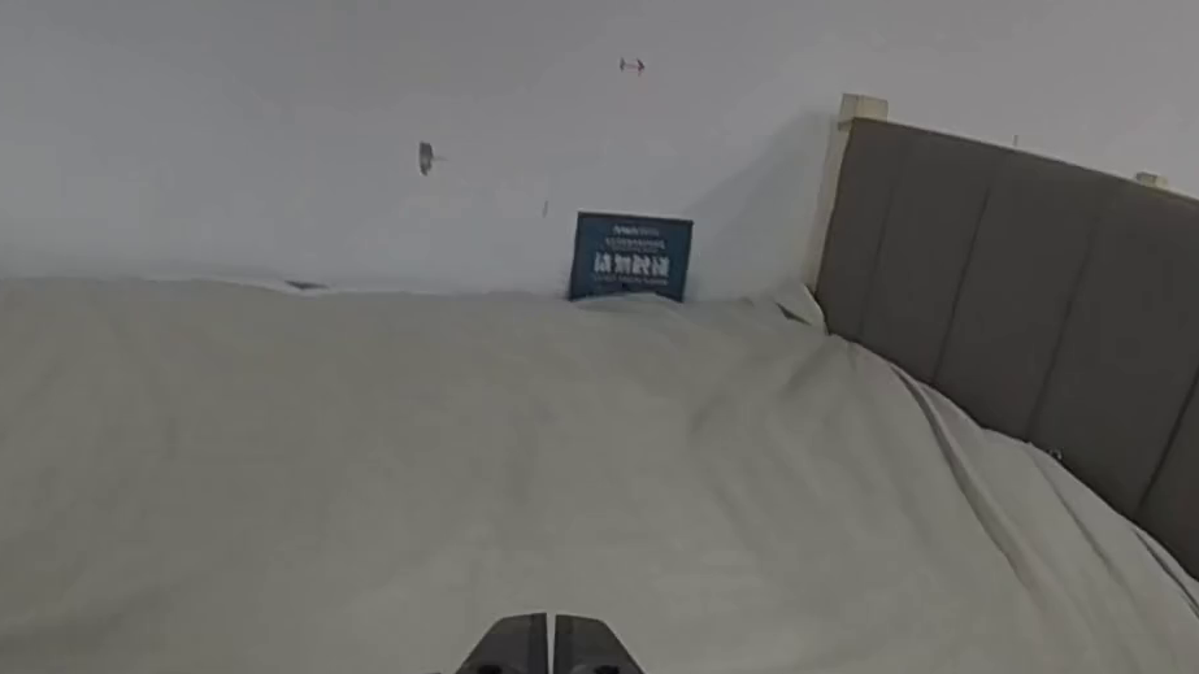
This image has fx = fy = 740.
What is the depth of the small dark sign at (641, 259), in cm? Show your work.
Actual size ≈ 17.4 cm
Opposite edges: (575, 255), (687, 263)
Size in the image = √((687 - 575)² + (263 - 255)²) = 112 px
Depth = focal length · actual size / size in the image = 740 · 17.4 / 112 = 115.0 cm
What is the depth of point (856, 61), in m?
1.07
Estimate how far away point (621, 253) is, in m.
1.09
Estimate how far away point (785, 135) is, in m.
1.08
